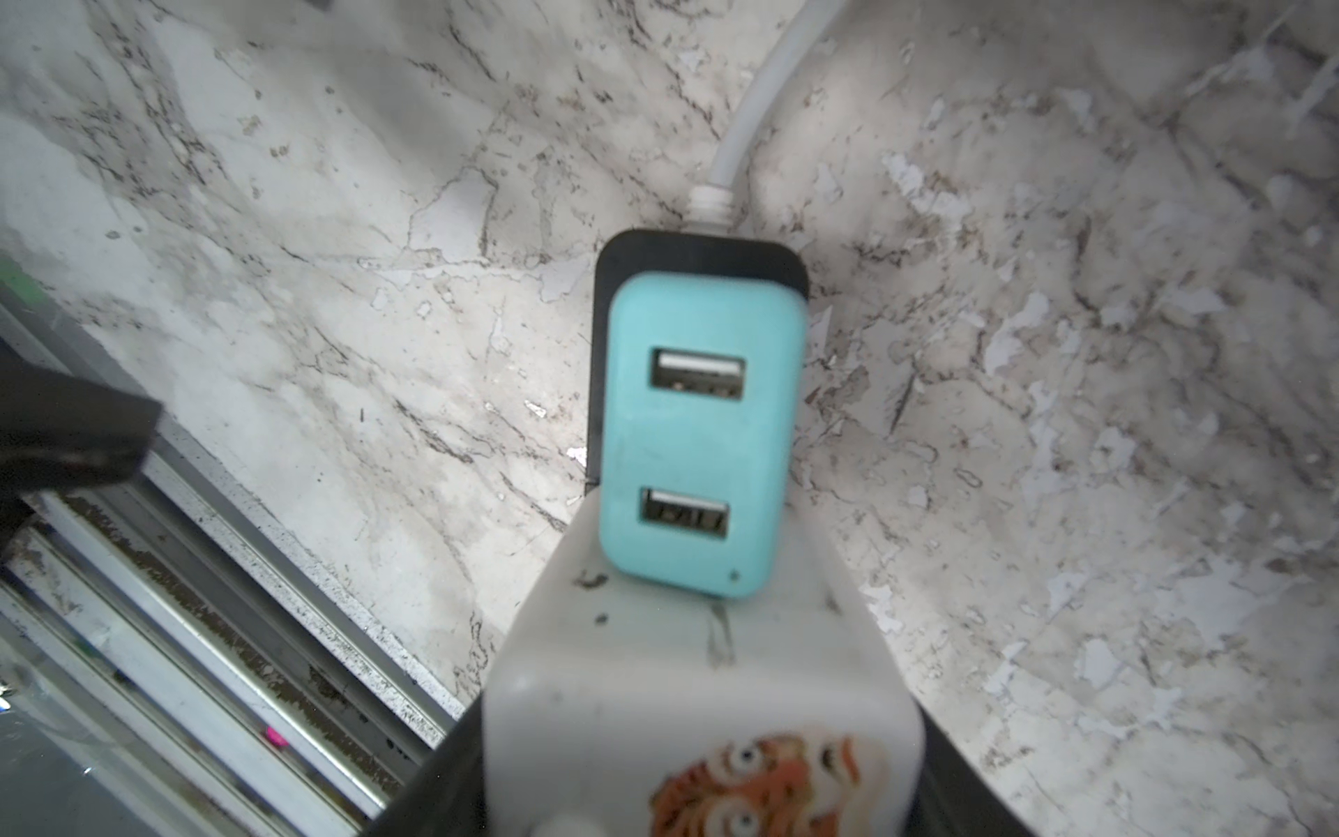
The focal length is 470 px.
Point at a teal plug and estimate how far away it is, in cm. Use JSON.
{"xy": [704, 335], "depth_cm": 6.2}
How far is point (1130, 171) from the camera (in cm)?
11.9
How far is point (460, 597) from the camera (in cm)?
16.7
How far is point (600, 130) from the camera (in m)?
0.130
